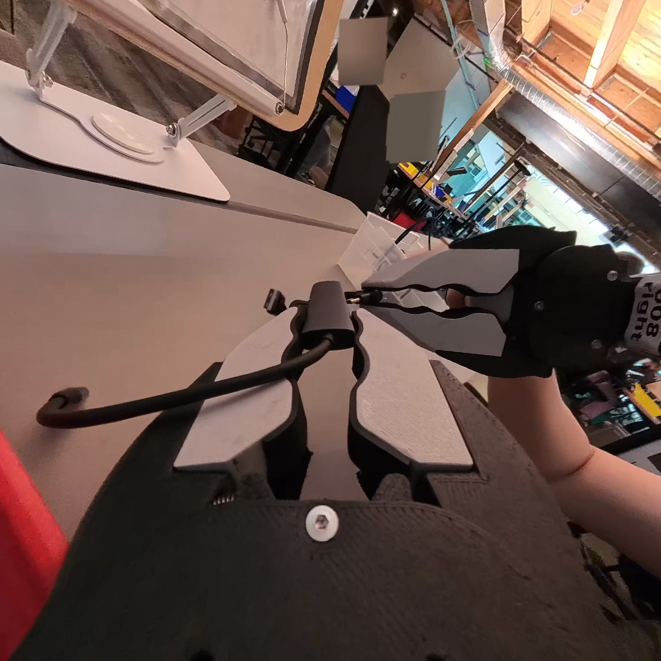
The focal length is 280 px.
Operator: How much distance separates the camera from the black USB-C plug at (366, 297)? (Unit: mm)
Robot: 170 millimetres.
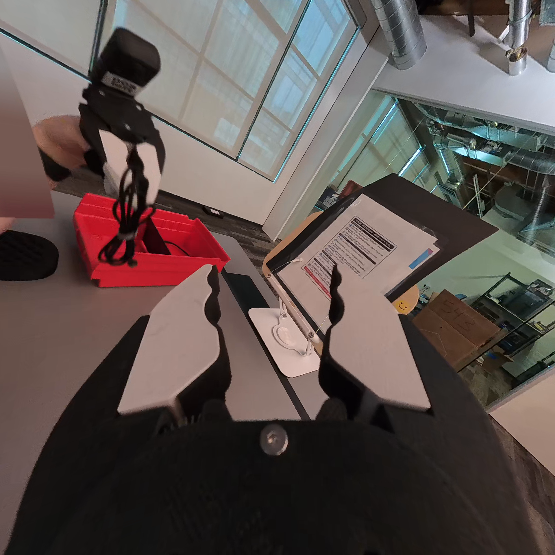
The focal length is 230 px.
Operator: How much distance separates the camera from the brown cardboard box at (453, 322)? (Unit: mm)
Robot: 2241 millimetres.
